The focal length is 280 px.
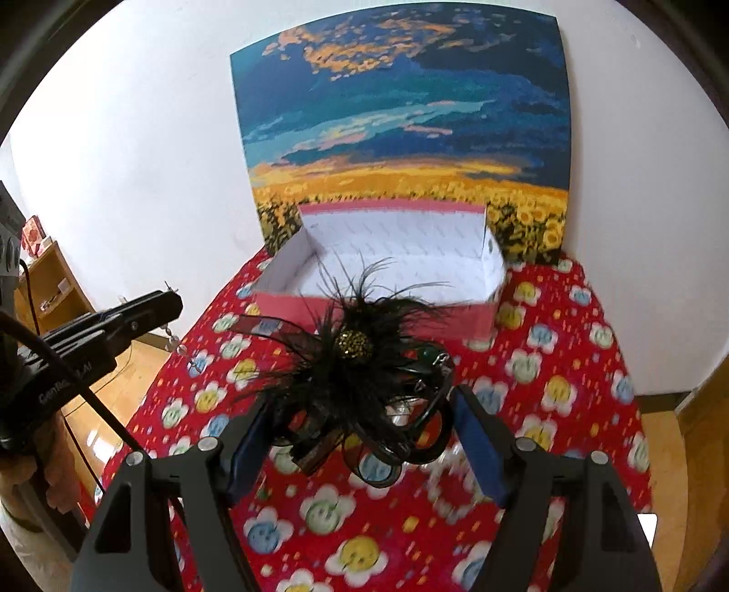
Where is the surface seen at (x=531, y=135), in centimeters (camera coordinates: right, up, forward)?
(21.3, 23.3, 25.6)

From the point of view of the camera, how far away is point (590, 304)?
0.279 metres

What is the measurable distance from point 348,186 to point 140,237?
0.758 meters

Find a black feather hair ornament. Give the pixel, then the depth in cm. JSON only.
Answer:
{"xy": [353, 364], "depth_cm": 9.7}

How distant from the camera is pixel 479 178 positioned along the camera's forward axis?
0.318 meters

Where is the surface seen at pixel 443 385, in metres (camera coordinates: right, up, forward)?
(0.030, -0.027, 0.104)

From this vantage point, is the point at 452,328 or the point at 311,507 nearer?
the point at 311,507

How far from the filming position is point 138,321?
0.122m

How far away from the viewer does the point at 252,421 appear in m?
0.080

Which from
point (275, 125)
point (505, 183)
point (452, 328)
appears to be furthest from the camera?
point (275, 125)

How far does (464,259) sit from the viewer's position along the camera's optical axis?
380 millimetres

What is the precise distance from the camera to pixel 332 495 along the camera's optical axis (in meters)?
0.181

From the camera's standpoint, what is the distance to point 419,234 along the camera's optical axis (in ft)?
1.251

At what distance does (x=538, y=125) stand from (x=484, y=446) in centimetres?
38.1

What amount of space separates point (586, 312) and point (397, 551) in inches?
13.02

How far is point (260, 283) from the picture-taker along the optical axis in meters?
0.337

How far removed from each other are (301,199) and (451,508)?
436mm

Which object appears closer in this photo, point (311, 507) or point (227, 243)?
point (311, 507)
